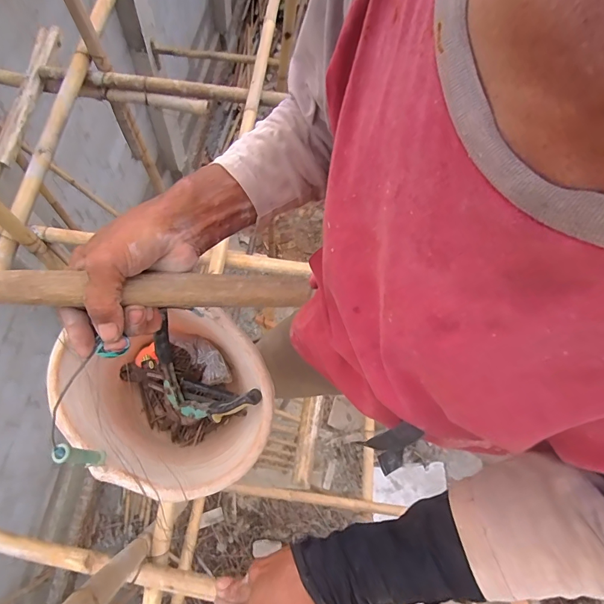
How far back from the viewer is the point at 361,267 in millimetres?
324

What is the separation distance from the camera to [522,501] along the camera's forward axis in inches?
12.31

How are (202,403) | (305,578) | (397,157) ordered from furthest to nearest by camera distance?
(202,403) > (305,578) > (397,157)

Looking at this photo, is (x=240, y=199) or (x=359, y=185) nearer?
(x=359, y=185)

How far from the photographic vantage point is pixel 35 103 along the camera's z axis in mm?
1373

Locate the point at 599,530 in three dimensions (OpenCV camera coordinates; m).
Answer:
(0.197, 0.155, 0.287)

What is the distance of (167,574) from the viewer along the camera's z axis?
3.131ft

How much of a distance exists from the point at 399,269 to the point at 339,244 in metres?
0.080

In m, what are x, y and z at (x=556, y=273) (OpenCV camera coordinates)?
(0.103, -0.012, 0.176)

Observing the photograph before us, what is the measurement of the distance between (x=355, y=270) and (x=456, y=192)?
0.141 m

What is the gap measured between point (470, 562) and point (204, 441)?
42.2 centimetres

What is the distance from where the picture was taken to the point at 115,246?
26.7 cm

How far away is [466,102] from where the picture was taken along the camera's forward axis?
6.98 inches

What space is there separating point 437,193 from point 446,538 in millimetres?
257

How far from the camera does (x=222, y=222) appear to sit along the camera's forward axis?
33.9 centimetres

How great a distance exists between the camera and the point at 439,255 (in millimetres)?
228

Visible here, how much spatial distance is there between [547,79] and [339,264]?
203 mm

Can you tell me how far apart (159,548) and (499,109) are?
125.3 cm

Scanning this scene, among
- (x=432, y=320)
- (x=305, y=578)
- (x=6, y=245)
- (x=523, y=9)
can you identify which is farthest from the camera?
(x=6, y=245)

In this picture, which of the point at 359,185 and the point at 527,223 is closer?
the point at 527,223

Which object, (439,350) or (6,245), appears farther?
(6,245)

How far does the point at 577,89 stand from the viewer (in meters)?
0.146

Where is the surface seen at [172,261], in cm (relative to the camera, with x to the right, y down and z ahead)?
(-10.8, -3.3, 30.7)
